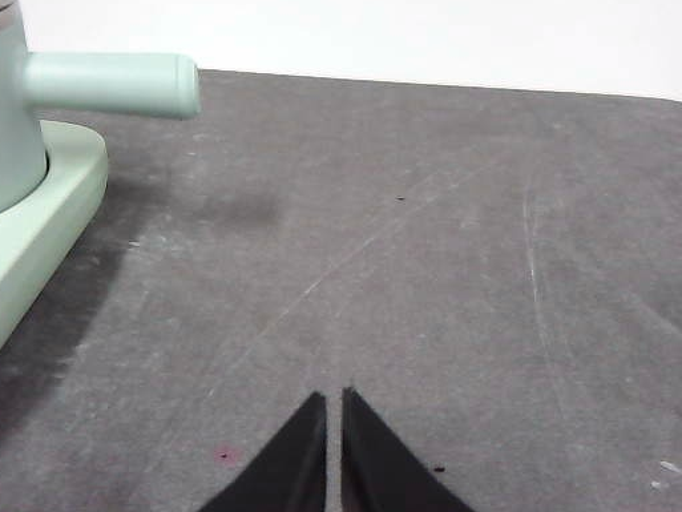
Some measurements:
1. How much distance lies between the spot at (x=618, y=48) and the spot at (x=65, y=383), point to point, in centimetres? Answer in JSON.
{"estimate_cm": 66.4}
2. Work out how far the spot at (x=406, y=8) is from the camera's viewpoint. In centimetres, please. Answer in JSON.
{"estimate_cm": 65.8}
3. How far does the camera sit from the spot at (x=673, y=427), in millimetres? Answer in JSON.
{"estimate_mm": 279}
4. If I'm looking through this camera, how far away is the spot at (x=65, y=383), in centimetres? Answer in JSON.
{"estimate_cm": 27.2}
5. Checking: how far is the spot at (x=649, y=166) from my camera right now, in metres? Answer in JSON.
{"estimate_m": 0.543}
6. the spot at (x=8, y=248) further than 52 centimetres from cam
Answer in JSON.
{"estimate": false}
